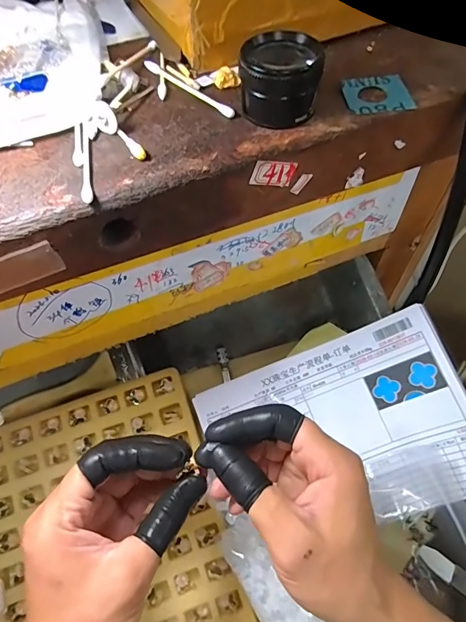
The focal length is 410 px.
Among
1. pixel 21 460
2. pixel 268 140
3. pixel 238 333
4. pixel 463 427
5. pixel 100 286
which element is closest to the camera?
pixel 268 140

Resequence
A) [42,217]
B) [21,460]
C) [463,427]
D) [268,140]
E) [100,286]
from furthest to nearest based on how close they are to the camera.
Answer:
[21,460]
[463,427]
[100,286]
[268,140]
[42,217]

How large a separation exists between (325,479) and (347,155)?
0.181 metres

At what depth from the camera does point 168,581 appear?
1.043 ft

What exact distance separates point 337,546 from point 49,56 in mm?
326

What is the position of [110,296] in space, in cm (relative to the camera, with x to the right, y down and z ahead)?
(-7.9, -1.0, 26.3)

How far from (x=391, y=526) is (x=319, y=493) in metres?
0.131

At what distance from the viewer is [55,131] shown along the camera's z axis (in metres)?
0.215

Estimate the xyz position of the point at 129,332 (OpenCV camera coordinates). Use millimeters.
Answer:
(-77, 16, 304)

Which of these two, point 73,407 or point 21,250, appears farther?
point 73,407

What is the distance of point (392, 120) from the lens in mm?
216

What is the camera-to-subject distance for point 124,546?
22.8cm

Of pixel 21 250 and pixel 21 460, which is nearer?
pixel 21 250

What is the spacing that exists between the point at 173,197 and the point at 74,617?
21.4 centimetres

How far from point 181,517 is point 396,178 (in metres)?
0.262

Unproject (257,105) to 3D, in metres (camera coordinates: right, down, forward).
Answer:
(0.013, -0.106, 0.209)

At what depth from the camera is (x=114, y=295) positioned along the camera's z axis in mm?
264

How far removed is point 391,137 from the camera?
0.738 ft

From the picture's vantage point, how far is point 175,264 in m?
0.263

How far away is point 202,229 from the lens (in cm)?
22.5

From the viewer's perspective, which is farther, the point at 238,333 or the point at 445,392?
the point at 238,333

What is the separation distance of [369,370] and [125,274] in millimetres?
214

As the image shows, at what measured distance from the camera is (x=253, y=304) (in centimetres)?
43.2
